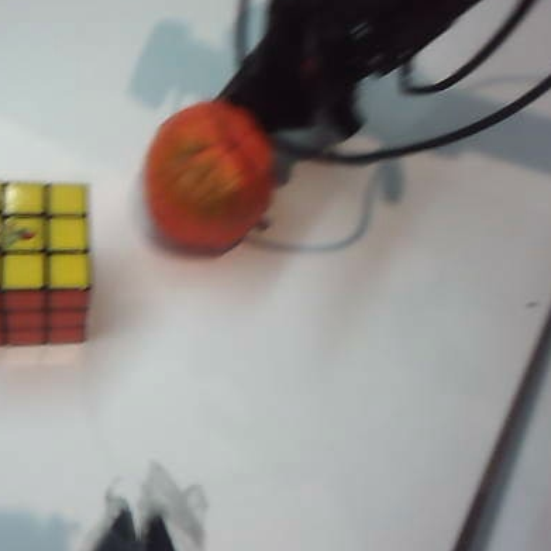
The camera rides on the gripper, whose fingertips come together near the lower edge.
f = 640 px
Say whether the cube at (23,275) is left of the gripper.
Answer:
yes
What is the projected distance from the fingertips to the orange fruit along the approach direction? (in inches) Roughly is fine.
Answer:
9 inches
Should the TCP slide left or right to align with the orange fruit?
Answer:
right
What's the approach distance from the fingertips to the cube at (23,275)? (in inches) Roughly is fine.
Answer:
7 inches
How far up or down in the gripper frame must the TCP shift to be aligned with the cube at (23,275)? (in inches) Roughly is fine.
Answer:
down 2 inches
